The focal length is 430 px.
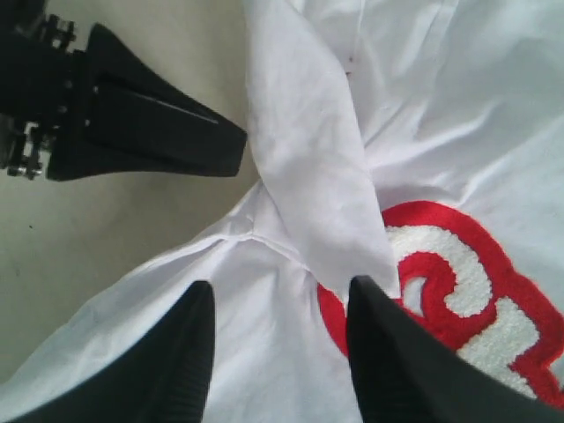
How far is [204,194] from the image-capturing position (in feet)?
0.77

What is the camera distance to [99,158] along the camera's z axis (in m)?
0.15

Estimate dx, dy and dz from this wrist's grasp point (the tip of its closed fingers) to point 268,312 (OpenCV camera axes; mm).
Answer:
(-7, 24, 89)

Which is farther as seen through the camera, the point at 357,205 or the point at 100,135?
the point at 357,205

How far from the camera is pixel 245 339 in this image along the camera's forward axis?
20.8cm

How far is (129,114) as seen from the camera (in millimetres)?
156

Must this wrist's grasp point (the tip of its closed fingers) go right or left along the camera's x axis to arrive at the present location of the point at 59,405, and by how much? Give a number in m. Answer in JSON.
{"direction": "left", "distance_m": 0.034}

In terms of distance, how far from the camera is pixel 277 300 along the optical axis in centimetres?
21.0

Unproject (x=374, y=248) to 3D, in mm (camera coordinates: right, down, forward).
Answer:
(44, 26, 202)

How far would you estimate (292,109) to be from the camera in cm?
20.3

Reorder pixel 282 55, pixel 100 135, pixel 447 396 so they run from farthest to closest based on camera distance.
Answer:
pixel 282 55
pixel 100 135
pixel 447 396

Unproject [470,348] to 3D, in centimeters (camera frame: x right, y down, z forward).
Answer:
(8.5, 6.9, 19.5)

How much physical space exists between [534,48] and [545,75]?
0.051 ft

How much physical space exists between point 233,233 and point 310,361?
72mm

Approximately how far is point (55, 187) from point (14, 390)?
10.6 centimetres

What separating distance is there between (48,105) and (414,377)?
0.427 ft

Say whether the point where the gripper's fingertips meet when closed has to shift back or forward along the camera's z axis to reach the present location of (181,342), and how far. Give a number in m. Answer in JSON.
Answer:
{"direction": "back", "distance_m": 0.036}

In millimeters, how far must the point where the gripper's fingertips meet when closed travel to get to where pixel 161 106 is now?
90

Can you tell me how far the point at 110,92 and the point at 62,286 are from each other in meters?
0.13

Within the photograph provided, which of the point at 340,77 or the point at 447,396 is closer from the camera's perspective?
the point at 447,396

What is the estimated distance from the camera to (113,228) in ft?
0.78

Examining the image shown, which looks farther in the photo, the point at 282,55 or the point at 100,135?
the point at 282,55

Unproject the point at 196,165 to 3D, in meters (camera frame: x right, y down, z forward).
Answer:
(-0.034, -0.011, 0.177)

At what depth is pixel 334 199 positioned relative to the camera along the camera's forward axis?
207mm

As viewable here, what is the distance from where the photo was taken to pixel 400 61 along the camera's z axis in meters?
0.23

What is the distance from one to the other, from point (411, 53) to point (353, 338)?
0.17 meters

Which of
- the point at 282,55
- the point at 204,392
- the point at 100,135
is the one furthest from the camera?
the point at 282,55
